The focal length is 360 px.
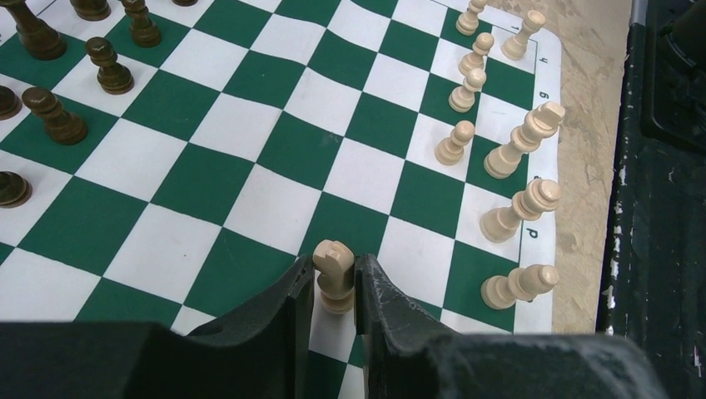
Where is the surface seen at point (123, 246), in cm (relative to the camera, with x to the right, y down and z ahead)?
(-10.3, 1.9, 15.5)

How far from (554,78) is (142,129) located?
270mm

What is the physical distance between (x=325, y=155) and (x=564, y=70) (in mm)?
203

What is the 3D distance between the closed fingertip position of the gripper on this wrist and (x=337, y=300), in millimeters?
16

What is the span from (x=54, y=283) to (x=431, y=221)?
17.0 cm

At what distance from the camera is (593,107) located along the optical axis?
0.256 m

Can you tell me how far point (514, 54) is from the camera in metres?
0.255

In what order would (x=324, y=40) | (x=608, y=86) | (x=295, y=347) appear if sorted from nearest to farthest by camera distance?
(x=295, y=347), (x=324, y=40), (x=608, y=86)

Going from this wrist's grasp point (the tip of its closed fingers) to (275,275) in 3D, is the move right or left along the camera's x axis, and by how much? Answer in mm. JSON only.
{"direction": "left", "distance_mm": 30}

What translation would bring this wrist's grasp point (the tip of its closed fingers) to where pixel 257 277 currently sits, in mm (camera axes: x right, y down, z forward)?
(-37, 8, 12)

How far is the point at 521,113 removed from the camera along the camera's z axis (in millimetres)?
237

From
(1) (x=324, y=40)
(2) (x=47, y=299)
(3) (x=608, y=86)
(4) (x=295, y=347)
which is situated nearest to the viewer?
(4) (x=295, y=347)

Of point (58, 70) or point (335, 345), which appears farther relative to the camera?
point (58, 70)

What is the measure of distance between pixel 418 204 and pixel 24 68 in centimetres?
21.6

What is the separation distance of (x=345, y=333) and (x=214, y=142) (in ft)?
0.380

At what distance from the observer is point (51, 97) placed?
0.498 ft

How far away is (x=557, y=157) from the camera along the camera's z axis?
0.750 ft

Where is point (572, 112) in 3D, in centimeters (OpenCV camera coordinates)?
(15.1, -6.4, 25.0)

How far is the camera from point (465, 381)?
0.102 ft

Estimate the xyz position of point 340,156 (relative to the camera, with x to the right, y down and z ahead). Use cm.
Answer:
(-1.0, -2.5, 19.5)

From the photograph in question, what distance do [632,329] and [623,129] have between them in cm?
14.3

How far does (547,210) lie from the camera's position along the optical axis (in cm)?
15.5

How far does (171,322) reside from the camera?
14.6 cm

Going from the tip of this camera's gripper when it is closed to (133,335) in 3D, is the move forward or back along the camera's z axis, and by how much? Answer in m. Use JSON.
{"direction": "back", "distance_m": 0.115}

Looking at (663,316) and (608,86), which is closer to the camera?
(663,316)

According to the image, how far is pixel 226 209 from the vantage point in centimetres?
17.1

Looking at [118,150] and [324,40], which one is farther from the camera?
[324,40]
